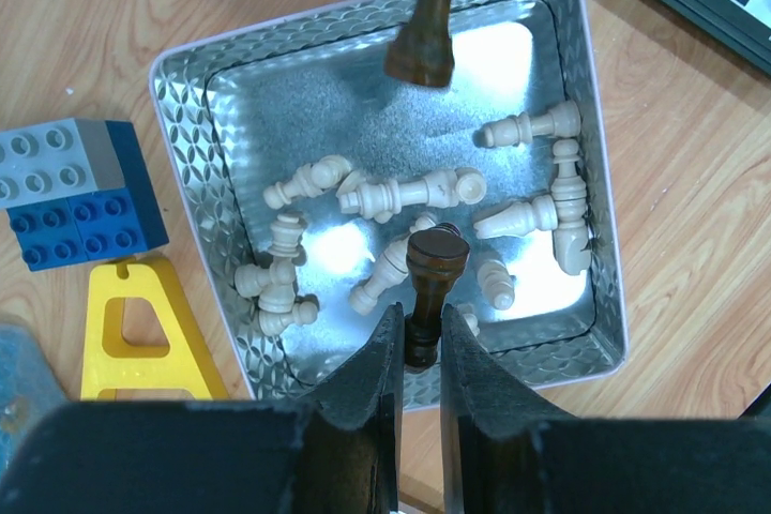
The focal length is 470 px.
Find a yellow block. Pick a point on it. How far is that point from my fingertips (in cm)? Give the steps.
Where the fingertips would meet: at (424, 316), depth ≈ 14.9 cm
Yellow block: at (122, 366), depth ≈ 24.8 cm
Ahead = object depth − fingertip depth = 24.8 − 14.9 = 9.9 cm
Right of the fingertips ≈ -16.4 cm
Down from the fingertips ≈ 3.9 cm
Total distance = √(ahead² + right² + down²) = √(9.9² + (-16.4)² + 3.9²) = 19.5 cm
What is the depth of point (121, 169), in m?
0.219
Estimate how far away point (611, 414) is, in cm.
26.4
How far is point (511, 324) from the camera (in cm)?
24.8
